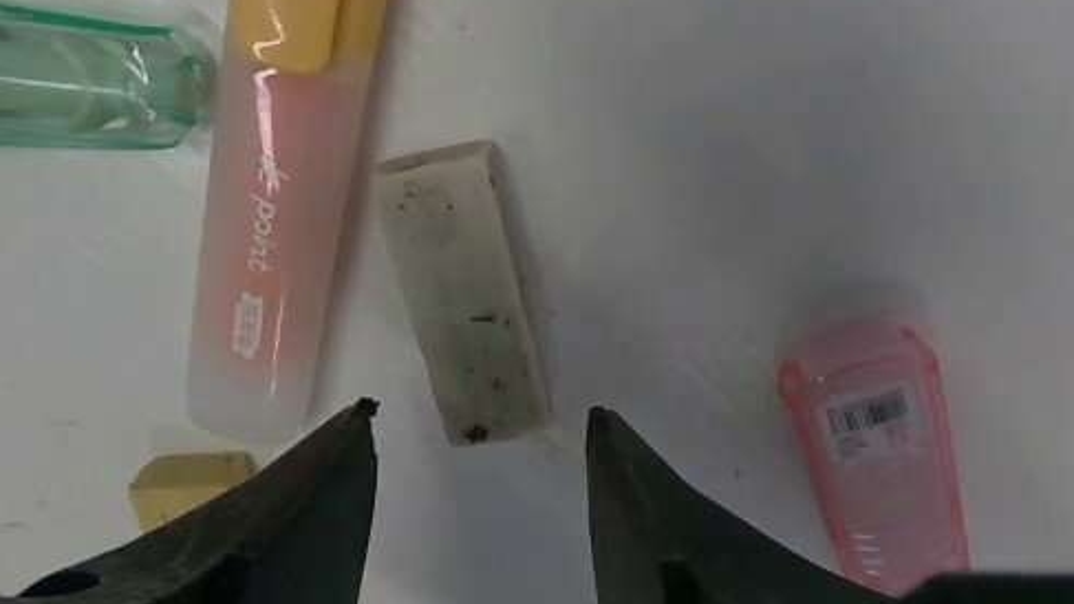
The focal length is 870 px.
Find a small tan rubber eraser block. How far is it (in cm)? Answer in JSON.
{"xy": [179, 483], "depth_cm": 17.5}
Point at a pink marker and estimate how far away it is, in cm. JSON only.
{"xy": [861, 389], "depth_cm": 15.0}
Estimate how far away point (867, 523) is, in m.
0.163
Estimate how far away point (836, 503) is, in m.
0.163
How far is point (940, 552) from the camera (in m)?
0.164
